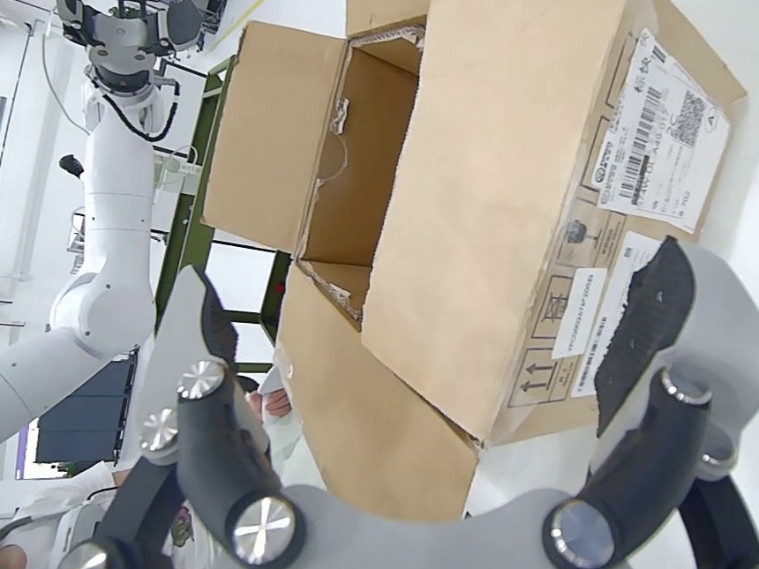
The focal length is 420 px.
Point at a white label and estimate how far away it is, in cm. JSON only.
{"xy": [585, 293], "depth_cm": 21.6}
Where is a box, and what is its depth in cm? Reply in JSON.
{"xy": [432, 160], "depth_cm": 25.0}
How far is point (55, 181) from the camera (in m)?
5.174
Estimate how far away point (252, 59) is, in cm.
42.8
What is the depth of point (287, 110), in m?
0.423
